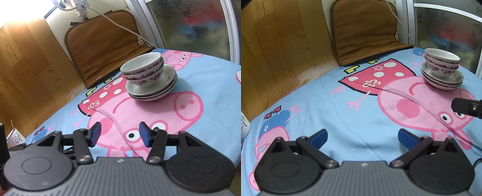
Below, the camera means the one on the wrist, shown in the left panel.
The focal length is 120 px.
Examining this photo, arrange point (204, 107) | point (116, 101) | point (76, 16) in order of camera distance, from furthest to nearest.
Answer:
point (76, 16), point (116, 101), point (204, 107)

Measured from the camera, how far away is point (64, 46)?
17.97 inches

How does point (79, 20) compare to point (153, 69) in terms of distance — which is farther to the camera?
point (79, 20)

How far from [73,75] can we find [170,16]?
0.53 meters

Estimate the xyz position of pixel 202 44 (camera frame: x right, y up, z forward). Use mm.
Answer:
(348, 226, 373)

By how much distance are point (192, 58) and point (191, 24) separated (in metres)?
0.22

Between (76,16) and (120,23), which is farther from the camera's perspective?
(120,23)

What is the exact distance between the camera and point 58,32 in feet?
1.37

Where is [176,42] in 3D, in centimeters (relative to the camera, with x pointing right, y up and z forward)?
(28.3, 27.6, 50.2)

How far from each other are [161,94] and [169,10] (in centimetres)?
44.0

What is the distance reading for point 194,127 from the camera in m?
0.15

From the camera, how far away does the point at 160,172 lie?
0.145ft

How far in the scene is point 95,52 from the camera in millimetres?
507

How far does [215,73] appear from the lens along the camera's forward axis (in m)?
0.20

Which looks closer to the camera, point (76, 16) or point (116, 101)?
point (116, 101)

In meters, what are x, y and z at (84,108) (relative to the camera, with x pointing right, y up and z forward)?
(-0.113, -0.033, 0.357)

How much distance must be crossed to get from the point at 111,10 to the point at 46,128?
0.62 metres

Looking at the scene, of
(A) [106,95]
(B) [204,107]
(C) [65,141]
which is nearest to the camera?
(C) [65,141]

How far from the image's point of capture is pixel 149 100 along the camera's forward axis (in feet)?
0.72

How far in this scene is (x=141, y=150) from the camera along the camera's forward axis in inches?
6.58

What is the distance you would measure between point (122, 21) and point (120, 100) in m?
0.44

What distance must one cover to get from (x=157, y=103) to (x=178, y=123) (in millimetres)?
65

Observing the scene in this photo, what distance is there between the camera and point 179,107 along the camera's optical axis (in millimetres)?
195
